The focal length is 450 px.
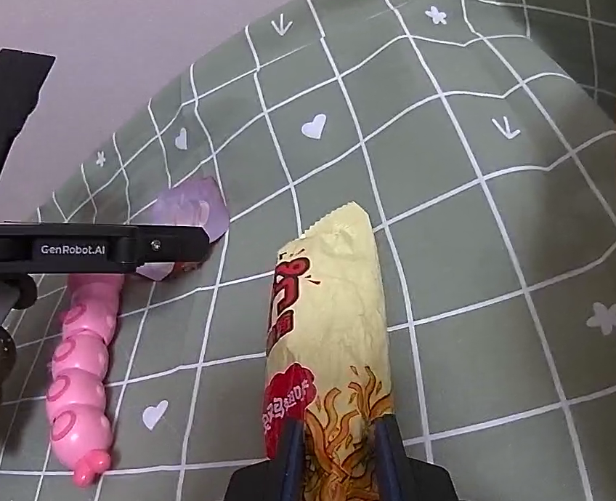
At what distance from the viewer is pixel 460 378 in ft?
0.456

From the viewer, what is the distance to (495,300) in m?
0.153

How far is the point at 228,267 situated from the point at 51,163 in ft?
0.863

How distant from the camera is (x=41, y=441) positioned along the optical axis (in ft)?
0.629

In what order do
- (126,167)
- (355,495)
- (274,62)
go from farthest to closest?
1. (126,167)
2. (274,62)
3. (355,495)

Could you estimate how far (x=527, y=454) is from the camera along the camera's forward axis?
0.111 metres

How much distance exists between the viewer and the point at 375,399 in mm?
119

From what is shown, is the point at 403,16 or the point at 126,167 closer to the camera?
the point at 403,16

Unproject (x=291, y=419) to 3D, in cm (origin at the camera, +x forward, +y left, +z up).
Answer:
(10.7, 0.4, -4.2)

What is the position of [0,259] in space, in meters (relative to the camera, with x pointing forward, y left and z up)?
(0.148, 0.122, 0.001)

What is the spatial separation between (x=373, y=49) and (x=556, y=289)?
162 millimetres

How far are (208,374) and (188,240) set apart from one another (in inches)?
2.87

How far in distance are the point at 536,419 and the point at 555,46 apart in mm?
225

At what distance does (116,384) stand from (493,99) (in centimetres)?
22.6

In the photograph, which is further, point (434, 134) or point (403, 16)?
point (403, 16)

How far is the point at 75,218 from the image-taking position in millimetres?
376

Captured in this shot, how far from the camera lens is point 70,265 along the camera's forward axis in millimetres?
165

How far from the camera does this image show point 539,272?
14.9 cm

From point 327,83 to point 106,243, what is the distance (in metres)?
0.144

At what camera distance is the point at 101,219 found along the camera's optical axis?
1.143ft

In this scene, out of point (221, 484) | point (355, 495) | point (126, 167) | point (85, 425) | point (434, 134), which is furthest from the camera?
point (126, 167)

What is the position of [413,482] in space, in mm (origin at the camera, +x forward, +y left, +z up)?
(81, -21, -47)

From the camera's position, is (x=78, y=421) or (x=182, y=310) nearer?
(x=78, y=421)
